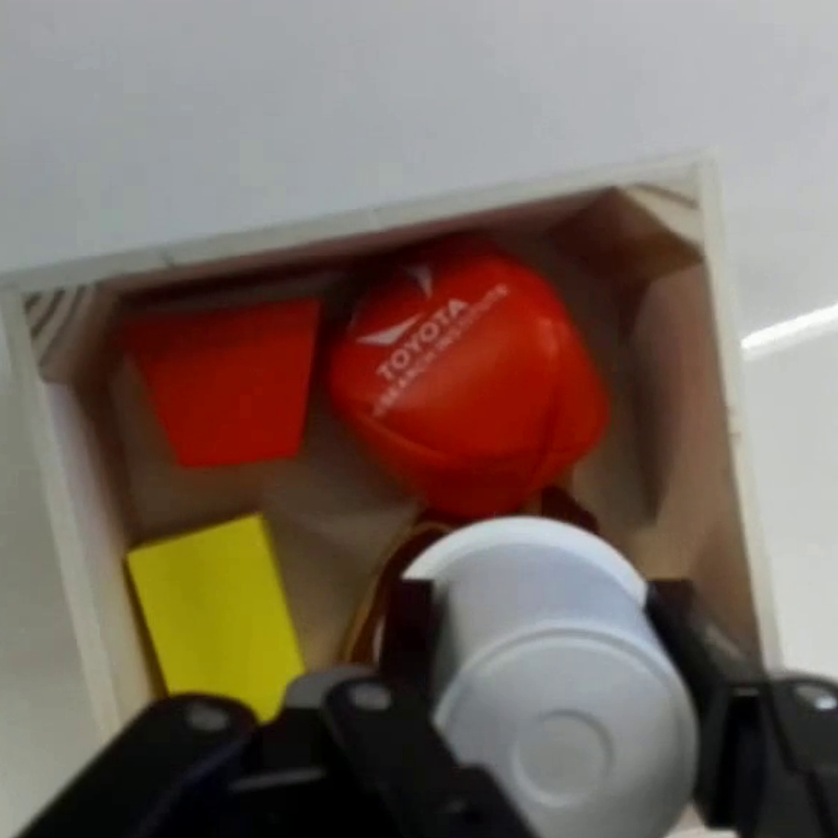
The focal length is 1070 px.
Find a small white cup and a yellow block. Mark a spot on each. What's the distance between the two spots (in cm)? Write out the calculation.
Small white cup: at (561, 694), depth ≈ 14.8 cm
Yellow block: at (206, 575), depth ≈ 22.4 cm
Offset in the image plane ≈ 6.0 cm
Depth offset = 22.4 - 14.8 = 7.6 cm
Distance = sqrt(offset in the image plane^2 + depth offset^2) = sqrt(6.0^2 + 7.6^2) = 9.7 cm
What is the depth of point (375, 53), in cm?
24.8
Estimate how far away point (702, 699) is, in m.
0.144
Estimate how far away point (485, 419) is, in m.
0.204
